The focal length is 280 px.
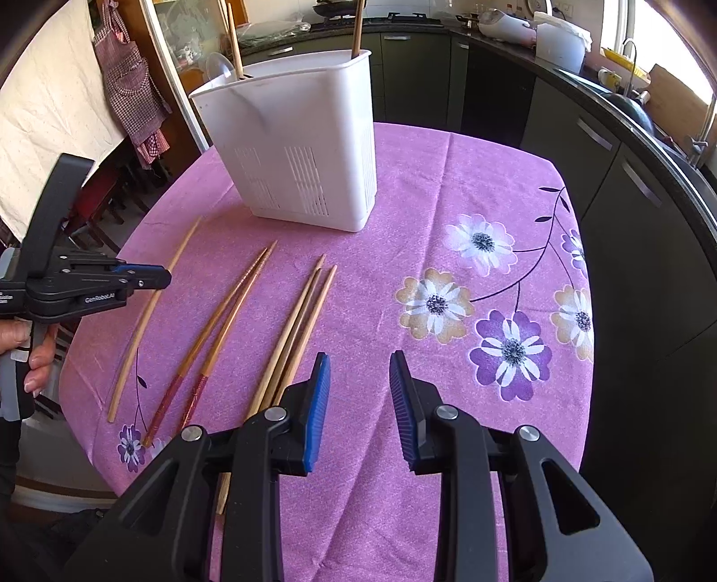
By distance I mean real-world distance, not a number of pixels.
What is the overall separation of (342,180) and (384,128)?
0.234 meters

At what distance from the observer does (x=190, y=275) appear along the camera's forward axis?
25.4cm

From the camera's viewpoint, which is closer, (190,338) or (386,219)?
(190,338)

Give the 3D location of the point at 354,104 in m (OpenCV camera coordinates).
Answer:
(-0.001, -0.123, 0.147)

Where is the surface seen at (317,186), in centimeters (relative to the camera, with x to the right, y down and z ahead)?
(-3.1, -8.8, 21.1)

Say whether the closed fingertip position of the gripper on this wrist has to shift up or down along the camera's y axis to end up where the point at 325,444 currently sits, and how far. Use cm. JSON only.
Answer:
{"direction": "down", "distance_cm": 6.4}

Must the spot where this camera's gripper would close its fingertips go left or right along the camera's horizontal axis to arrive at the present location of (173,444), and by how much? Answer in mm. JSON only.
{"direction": "left", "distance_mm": 52}

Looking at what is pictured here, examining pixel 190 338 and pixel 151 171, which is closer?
pixel 190 338

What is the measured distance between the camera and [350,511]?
0.141m

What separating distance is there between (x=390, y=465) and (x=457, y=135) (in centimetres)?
41.4

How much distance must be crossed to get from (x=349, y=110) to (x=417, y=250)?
13.3 cm

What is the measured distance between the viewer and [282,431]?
7.2 cm

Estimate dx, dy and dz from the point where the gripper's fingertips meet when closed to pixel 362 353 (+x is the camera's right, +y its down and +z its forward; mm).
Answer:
(3, 6, 68)

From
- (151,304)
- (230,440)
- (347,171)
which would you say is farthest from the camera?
(151,304)

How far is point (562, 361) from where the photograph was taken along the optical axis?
171mm

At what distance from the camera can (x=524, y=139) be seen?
705 millimetres

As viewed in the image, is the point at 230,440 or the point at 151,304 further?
the point at 151,304

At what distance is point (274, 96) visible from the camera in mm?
140

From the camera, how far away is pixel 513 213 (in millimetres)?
251

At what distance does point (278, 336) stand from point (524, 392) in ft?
0.636

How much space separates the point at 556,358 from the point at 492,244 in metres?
0.119

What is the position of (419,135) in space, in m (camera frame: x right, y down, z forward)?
(0.090, -0.228, 0.341)

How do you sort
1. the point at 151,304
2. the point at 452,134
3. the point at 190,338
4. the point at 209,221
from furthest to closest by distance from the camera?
the point at 452,134, the point at 209,221, the point at 151,304, the point at 190,338

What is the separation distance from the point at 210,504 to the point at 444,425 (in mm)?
73

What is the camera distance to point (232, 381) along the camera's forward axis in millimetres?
195

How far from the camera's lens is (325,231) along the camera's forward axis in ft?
0.854

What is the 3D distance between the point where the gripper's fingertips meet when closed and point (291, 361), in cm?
8.2
